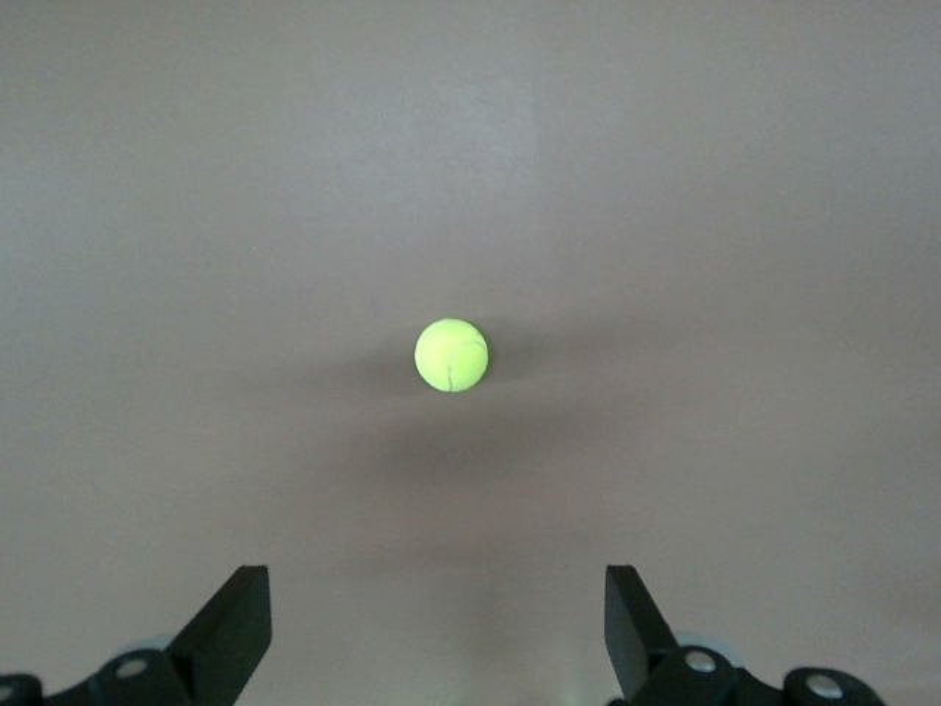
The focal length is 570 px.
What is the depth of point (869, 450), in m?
0.584
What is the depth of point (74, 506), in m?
0.575
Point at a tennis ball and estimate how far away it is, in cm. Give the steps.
Location: (452, 346)
Opposite edges: (415, 355), (487, 355)
Size in pixels = 487 - 415 = 72 px
Real size ≈ 6.4 cm
Distance = focal length × real size / size in pixels = 570 × 6.4 / 72 = 50.7 cm
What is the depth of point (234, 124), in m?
0.503
